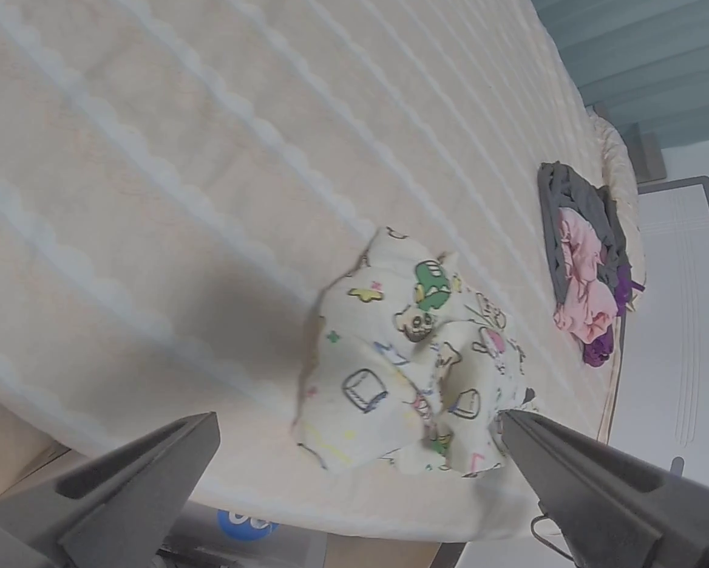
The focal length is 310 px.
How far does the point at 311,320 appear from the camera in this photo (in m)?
0.23

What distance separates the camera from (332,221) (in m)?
0.25

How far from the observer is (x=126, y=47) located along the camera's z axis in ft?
0.49

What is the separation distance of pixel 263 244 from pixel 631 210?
1162 mm

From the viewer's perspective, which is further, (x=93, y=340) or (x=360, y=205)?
(x=360, y=205)

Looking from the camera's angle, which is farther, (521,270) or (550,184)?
(550,184)

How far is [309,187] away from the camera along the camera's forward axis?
236mm

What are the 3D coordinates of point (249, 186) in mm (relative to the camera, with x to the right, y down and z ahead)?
(-74, -67, 207)

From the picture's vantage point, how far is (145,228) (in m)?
0.17

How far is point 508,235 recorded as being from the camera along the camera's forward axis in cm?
42.3

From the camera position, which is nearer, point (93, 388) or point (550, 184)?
point (93, 388)

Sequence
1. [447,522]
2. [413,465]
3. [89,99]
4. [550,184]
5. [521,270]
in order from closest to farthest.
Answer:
[89,99]
[413,465]
[447,522]
[521,270]
[550,184]

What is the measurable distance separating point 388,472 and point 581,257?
1.738 feet

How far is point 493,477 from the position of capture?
39.2cm

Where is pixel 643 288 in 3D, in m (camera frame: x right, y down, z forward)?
(0.737, 0.023, 0.624)

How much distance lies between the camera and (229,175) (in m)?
0.20

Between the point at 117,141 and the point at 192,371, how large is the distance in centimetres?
15.0

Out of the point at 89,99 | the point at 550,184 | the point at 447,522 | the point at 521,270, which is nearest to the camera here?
the point at 89,99

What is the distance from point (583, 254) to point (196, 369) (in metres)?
0.65

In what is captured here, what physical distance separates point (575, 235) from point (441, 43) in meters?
0.42

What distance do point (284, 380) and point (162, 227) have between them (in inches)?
5.15

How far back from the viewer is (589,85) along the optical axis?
3.720 feet

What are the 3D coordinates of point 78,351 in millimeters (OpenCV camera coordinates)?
(-156, 40, 141)
